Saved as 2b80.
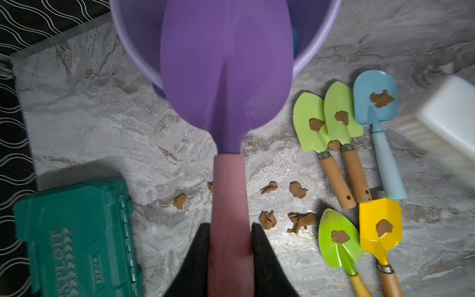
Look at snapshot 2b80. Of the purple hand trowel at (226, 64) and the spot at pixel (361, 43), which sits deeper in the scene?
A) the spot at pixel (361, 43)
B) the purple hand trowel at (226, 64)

A) the spot at pixel (361, 43)

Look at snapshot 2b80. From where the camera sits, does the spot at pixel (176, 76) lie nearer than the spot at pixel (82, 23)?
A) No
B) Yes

B) Yes

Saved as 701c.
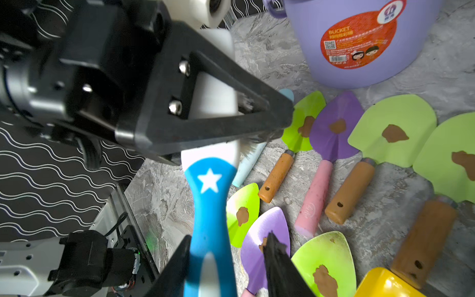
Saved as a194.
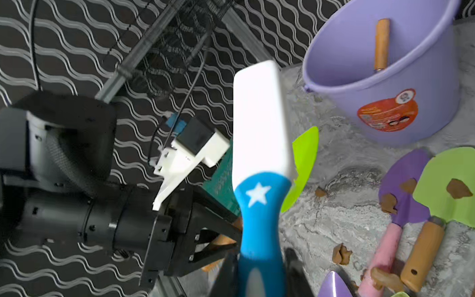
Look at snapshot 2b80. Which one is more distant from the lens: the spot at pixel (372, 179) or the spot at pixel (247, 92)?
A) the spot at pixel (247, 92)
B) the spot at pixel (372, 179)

B) the spot at pixel (372, 179)

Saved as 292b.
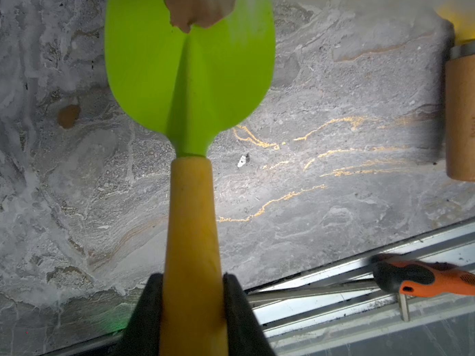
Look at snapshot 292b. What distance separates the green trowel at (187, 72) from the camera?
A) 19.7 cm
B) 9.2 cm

B) 9.2 cm

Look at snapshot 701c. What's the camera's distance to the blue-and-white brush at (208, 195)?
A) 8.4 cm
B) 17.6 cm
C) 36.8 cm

A) 8.4 cm

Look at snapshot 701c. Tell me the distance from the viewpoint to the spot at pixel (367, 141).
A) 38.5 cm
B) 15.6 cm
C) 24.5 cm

C) 24.5 cm

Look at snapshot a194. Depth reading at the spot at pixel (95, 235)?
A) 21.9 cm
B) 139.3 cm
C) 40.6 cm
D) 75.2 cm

A) 21.9 cm

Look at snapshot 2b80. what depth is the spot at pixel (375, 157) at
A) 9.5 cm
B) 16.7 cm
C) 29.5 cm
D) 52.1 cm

C) 29.5 cm

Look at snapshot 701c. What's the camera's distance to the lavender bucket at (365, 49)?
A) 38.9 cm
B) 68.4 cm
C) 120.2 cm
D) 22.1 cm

D) 22.1 cm

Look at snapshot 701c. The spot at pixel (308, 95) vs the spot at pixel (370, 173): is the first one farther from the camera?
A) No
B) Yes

B) Yes

